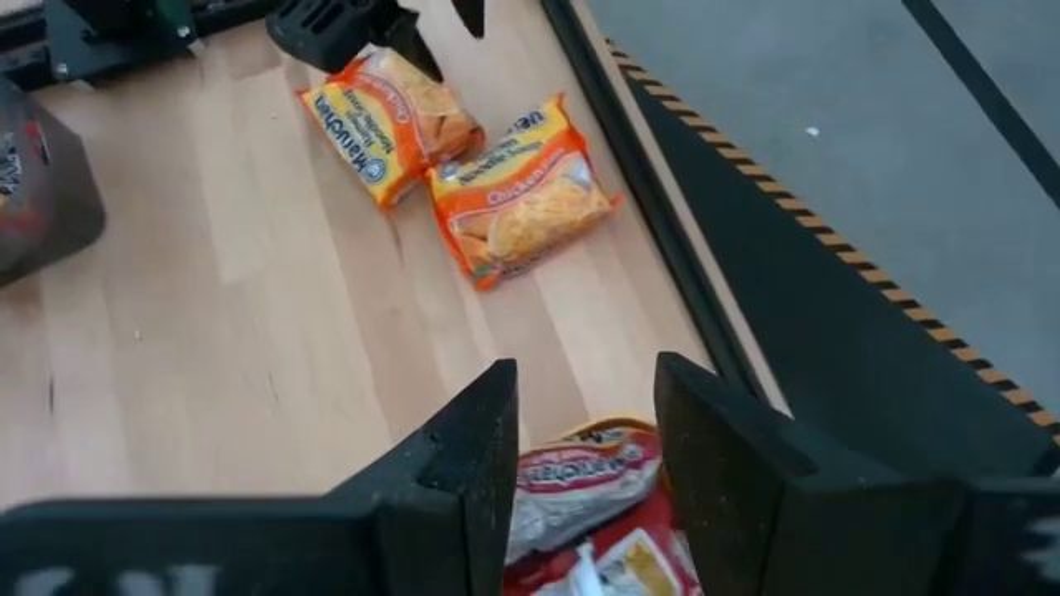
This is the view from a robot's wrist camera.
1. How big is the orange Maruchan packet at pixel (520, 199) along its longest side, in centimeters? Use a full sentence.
Measured along its longest side, the orange Maruchan packet at pixel (520, 199) is about 12.6 centimeters.
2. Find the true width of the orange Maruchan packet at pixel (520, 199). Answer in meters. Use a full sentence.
The orange Maruchan packet at pixel (520, 199) measures 0.088 meters across.
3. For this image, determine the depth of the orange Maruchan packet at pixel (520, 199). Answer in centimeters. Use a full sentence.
The orange Maruchan packet at pixel (520, 199) has a depth from the camera of 40.0 centimeters.
